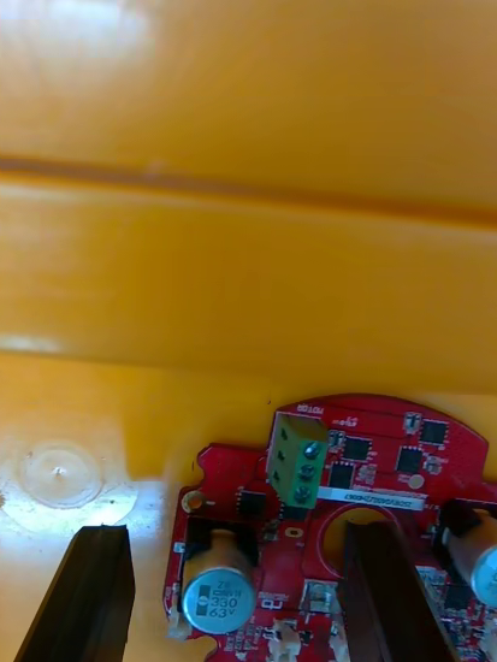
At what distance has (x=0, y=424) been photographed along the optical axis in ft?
0.371

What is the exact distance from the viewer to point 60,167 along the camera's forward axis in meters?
0.095

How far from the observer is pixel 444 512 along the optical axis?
0.390ft

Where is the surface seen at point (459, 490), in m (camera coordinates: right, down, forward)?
(0.053, 0.040, 0.120)

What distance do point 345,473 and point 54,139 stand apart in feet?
0.327

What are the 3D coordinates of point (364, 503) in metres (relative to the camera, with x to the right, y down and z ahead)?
(0.029, 0.043, 0.119)

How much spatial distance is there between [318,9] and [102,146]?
0.050 m

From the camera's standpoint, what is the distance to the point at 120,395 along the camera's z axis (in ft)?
0.369

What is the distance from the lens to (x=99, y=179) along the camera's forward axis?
0.096 metres

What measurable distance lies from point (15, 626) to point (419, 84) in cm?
17.3

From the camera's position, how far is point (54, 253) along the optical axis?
10.1 cm

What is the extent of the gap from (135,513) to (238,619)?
0.121 feet

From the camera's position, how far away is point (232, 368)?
0.366ft

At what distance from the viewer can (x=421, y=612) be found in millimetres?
84

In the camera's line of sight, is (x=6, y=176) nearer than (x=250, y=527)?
Yes

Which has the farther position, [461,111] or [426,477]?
[426,477]

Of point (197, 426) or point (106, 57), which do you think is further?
point (197, 426)

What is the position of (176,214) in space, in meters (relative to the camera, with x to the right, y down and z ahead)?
(-0.015, -0.025, 0.099)

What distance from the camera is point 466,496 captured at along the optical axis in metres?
0.120

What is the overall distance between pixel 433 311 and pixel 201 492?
0.070 m

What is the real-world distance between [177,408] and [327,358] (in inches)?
1.49
